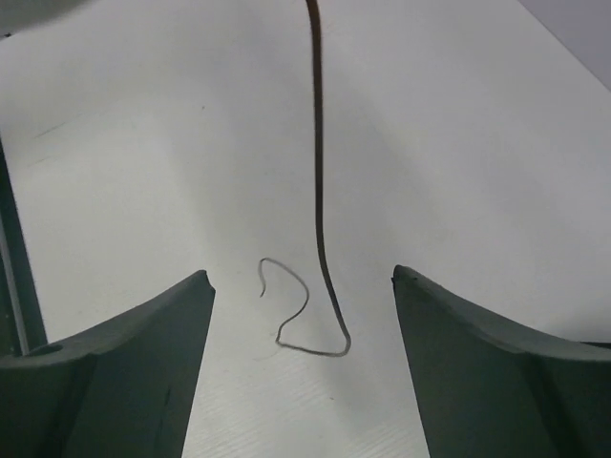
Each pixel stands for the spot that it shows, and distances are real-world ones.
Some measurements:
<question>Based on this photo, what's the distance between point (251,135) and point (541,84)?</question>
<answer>From point (251,135) to point (541,84) it is 35.1 centimetres.</answer>
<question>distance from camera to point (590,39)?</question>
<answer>The estimated depth of point (590,39) from the camera is 41.8 centimetres.</answer>
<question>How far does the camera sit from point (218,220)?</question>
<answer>Point (218,220) sits 43.2 centimetres from the camera.</answer>
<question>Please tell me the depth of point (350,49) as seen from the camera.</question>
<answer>Seen from the camera, point (350,49) lies at a depth of 48.5 centimetres.</answer>
